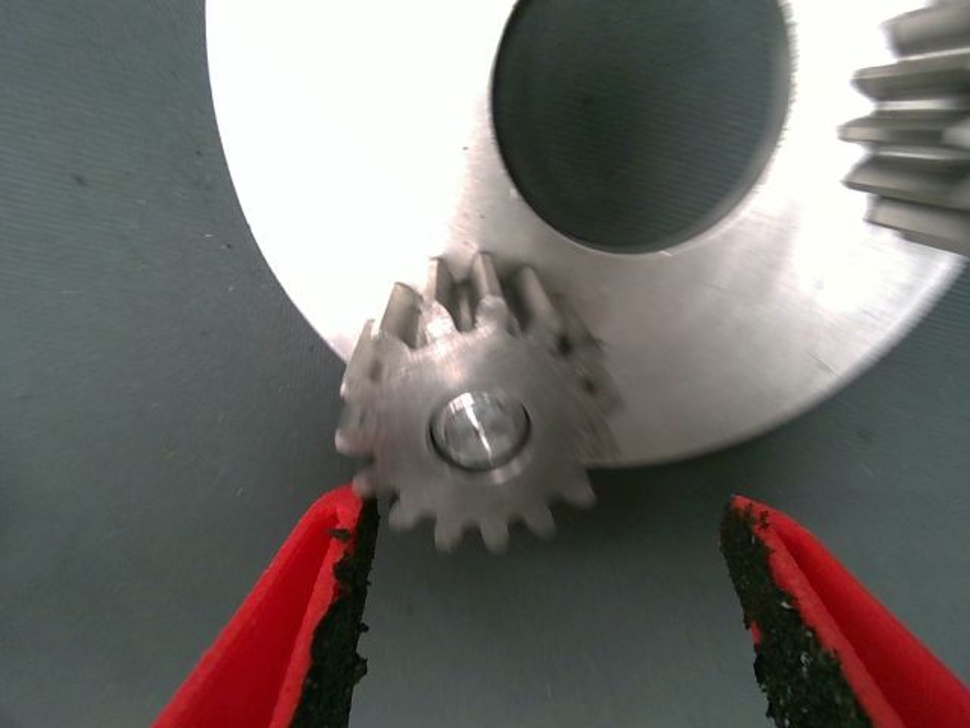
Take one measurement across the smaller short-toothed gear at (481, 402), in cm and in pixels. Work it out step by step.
Real size ≈ 4.6 cm
Opposite edges: (435, 525), (533, 268)
Size in pixels = √((533 - 435)² + (525 - 268)²) = 275 px
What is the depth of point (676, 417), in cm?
12.1
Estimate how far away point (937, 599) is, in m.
0.157
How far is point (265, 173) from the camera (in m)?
0.096
